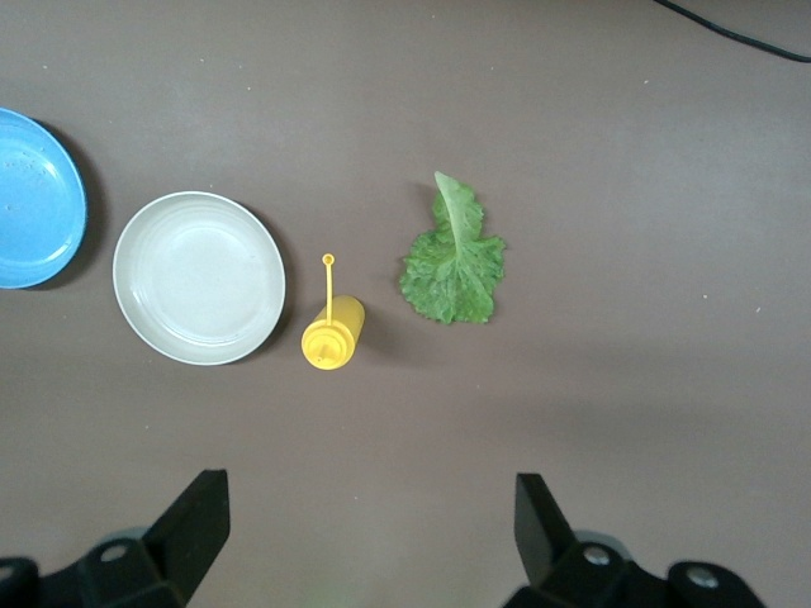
With respect to the gripper, is the leaf located at (454, 266) located on the left or on the right? Tell me briefly.

Right, no doubt.

Compute the x-y correction (tool frame, no approach) needed to point the gripper at the yellow squeeze bottle located at (331, 336). Tell me briefly.

Correction is 54 mm left and 2 mm up.

Tell me how far into the scene the yellow squeeze bottle located at (331, 336) sits, measured from the camera. Tell me briefly.

Roughly 432 mm from the viewpoint.

